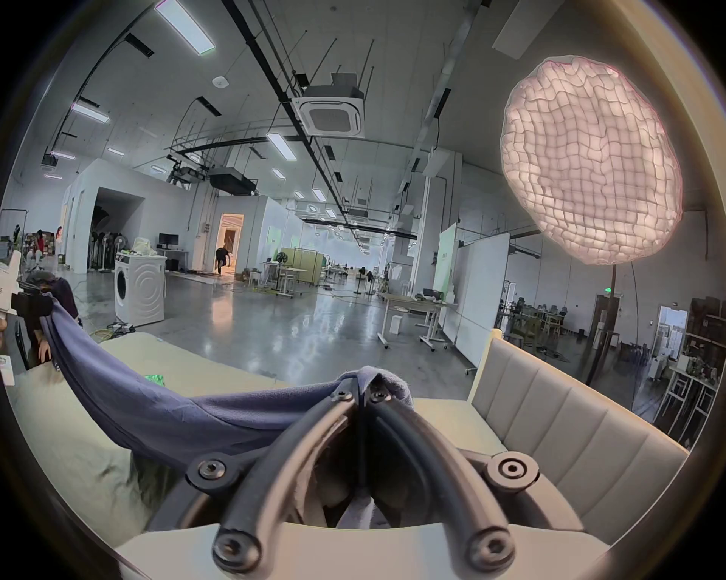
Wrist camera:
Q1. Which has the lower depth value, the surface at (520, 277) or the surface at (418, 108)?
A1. The surface at (418, 108).

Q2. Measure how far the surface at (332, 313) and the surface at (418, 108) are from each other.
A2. 5.12 m.

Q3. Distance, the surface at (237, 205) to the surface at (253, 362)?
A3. 6.59 m.

